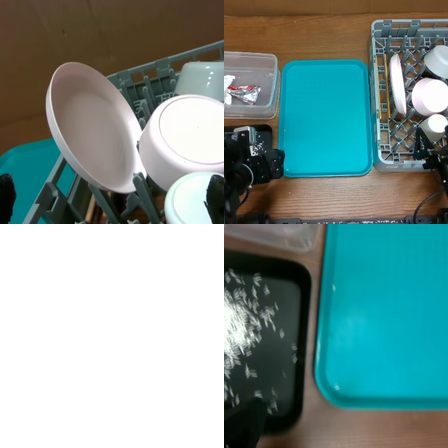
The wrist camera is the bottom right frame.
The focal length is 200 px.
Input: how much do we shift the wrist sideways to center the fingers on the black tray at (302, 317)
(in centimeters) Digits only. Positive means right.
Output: -7.5
